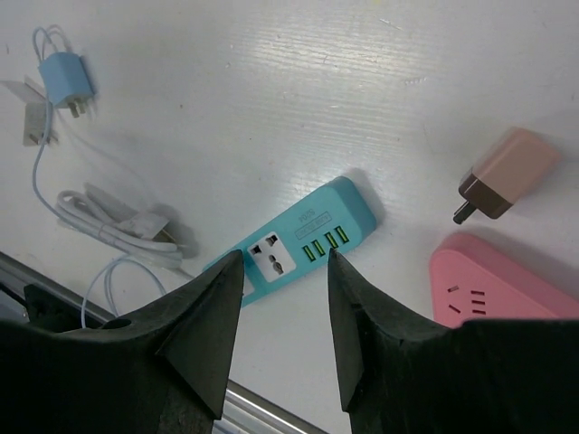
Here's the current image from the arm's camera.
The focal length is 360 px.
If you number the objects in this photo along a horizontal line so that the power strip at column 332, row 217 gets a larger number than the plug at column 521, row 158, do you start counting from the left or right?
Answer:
right
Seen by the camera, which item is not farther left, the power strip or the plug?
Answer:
the plug
